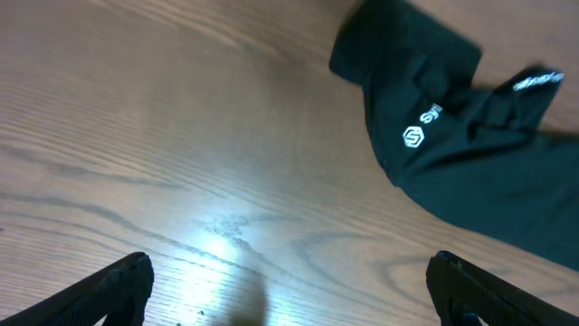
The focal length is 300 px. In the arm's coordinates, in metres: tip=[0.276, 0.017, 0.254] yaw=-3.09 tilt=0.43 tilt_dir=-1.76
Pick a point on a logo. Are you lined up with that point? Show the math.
Logo: pixel (412, 136)
Spot straight below the gripper: (266, 183)
Error right in the picture ≈ 0.170 m
Error up in the picture ≈ 0.057 m
Picture right, in the arm's axes = (cos(yaw), sin(yaw)) = (cos(-3.09), sin(-3.09)) = (-0.999, -0.052)
Picture up, in the arm's axes = (-sin(yaw), cos(yaw)) = (0.052, -0.999)
Move = error right × picture right + error up × picture up = 0.170 × (-0.999, -0.052) + 0.057 × (0.052, -0.999) = (-0.167, -0.066) m
Goal = tip + move = (0.276, 0.017) + (-0.167, -0.066) = (0.109, -0.049) m
Length of the move = √((-0.167)² + (-0.066)²) = 0.180 m
Lined up (within 0.02 m)? 0.180 ≥ 0.02, so no
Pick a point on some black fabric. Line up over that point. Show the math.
Black fabric: pixel (487, 172)
Spot straight below the gripper: (266, 183)
Error right in the picture ≈ 0.286 m
Error up in the picture ≈ 0.013 m
Picture right, in the arm's axes = (cos(yaw), sin(yaw)) = (cos(-3.09), sin(-3.09)) = (-0.999, -0.052)
Picture up, in the arm's axes = (-sin(yaw), cos(yaw)) = (0.052, -0.999)
Move = error right × picture right + error up × picture up = 0.286 × (-0.999, -0.052) + 0.013 × (0.052, -0.999) = (-0.285, -0.028) m
Goal = tip + move = (0.276, 0.017) + (-0.285, -0.028) = (-0.009, -0.011) m
Length of the move = √((-0.285)² + (-0.028)²) = 0.286 m
Lined up to begin with (within 0.02 m)? 0.286 ≥ 0.02, so no
